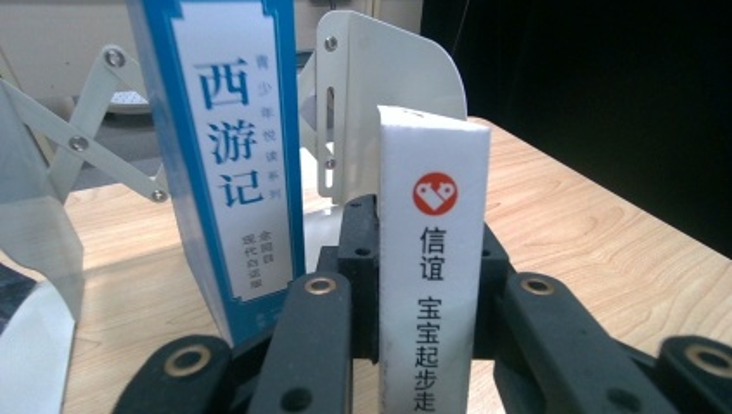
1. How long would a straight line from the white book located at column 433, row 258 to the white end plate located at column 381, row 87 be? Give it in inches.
It comes to 7.9 inches.
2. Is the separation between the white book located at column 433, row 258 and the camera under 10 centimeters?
yes
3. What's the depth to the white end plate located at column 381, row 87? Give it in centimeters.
24.8 centimeters from the camera.
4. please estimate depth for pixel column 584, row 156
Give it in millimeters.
The depth is 1214 millimeters.
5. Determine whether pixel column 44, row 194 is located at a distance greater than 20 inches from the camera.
no
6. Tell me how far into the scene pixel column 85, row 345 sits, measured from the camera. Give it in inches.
It's about 9.1 inches away.
